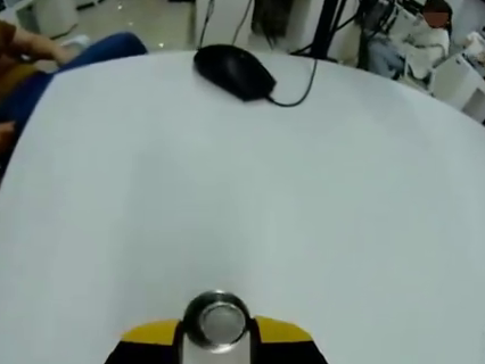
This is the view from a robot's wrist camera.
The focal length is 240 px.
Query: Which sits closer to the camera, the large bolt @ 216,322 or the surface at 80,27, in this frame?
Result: large bolt @ 216,322
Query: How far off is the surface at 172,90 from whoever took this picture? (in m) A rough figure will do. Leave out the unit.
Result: 0.25
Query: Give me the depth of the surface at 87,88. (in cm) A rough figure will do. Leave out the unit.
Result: 25
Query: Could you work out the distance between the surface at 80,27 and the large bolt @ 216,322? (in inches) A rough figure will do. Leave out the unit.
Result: 144
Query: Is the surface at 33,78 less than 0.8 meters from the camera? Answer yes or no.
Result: Yes
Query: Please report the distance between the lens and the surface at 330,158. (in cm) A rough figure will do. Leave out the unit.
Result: 23
